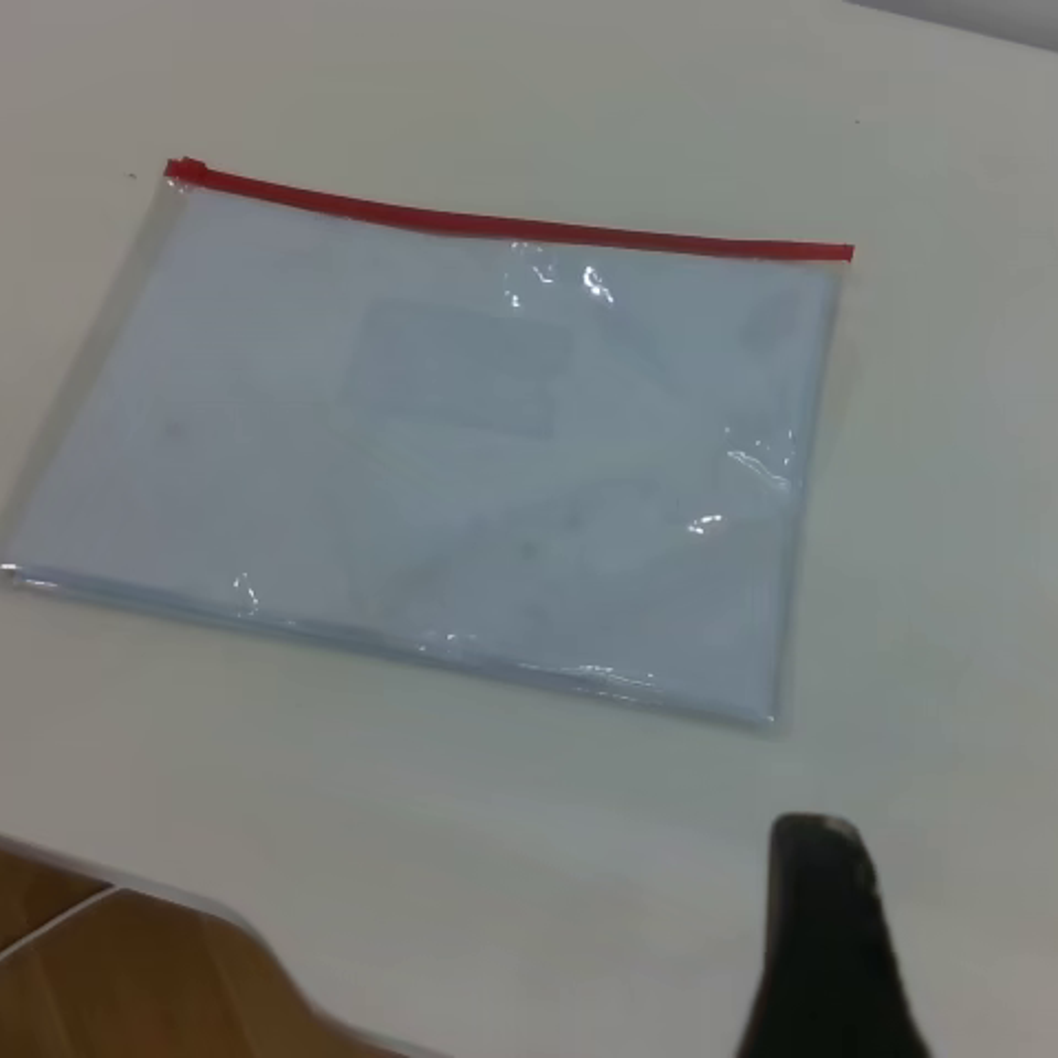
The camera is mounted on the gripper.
Query: From the camera, how far is the red zipper?
Result: 24.7 in
Query: Can you measure the red zipper located at (510, 223) to the bag located at (439, 441)?
Result: 5.1 in
Query: Tell me the distance from the viewpoint to the bag.
Result: 22.1 in
Query: i wonder if the bag is wider than 20 in
Answer yes or no.
Result: no
